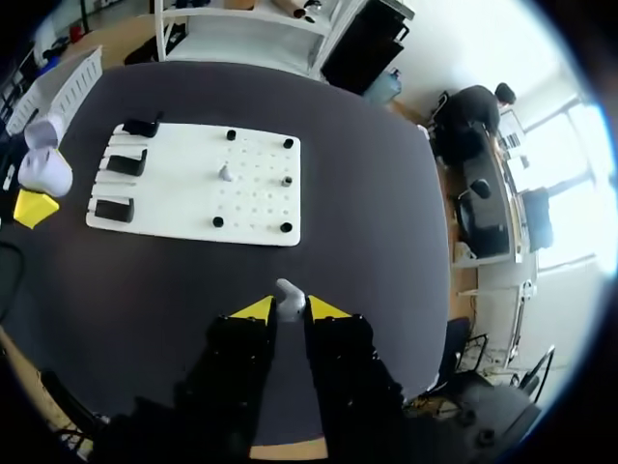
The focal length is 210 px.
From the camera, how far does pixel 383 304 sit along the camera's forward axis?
282mm

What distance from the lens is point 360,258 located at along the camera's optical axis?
0.929 feet

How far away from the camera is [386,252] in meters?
0.302

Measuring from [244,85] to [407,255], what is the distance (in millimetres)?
408

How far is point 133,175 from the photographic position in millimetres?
192

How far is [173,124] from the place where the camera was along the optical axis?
226mm

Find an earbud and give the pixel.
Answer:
(290,292)

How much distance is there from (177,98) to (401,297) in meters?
0.495

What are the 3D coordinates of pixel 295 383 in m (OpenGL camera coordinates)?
(-0.001, -0.212, -0.215)

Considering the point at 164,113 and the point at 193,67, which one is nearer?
the point at 164,113

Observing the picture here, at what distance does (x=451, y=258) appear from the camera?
1483mm

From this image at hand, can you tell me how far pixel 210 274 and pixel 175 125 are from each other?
211 millimetres

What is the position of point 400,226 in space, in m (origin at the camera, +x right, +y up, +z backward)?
(0.180, -0.002, -0.324)

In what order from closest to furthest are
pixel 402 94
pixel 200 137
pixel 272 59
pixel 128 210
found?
pixel 128 210, pixel 200 137, pixel 272 59, pixel 402 94

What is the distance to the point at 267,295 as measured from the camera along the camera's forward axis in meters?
0.231

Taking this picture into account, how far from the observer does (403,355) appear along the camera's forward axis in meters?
0.277

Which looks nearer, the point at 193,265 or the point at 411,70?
the point at 193,265

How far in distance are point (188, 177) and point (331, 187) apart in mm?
196
